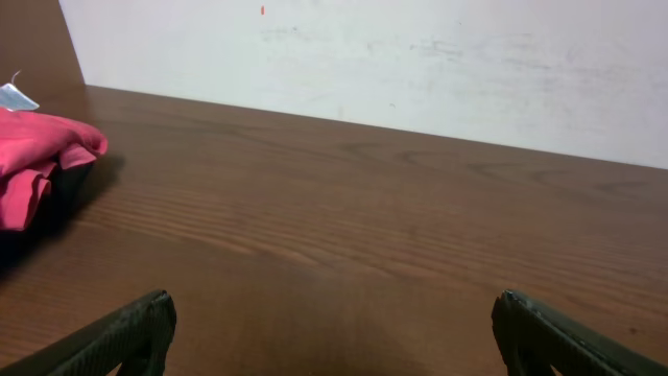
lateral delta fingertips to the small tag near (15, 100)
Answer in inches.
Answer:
That's 13.0 in to the left.
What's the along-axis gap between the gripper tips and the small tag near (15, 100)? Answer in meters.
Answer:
0.279 m forward.
